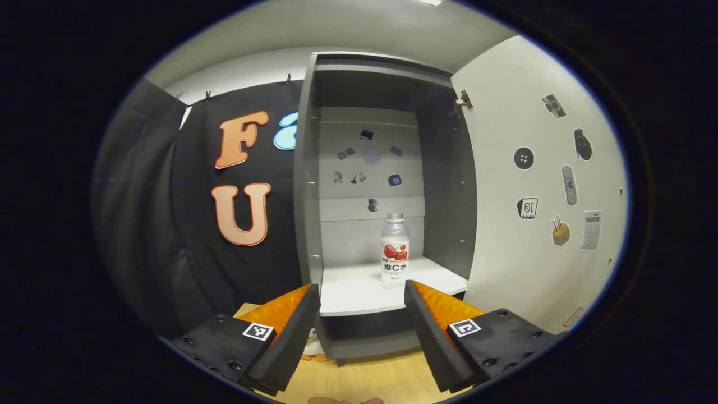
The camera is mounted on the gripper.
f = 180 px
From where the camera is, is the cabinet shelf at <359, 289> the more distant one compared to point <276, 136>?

No

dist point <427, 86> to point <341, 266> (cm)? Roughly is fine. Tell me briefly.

In the real scene, point <427, 86> and point <341, 266> are separated by 66 cm, point to point.

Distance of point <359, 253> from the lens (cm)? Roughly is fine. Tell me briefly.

Point <359, 253> has a depth from the camera of 57 cm.

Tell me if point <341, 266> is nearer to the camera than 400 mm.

No

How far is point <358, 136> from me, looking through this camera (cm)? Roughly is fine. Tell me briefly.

In camera coordinates, point <358, 136> has a depth of 57 cm.

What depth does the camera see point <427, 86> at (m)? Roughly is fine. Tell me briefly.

Looking through the camera, point <427, 86> is about 0.36 m away.

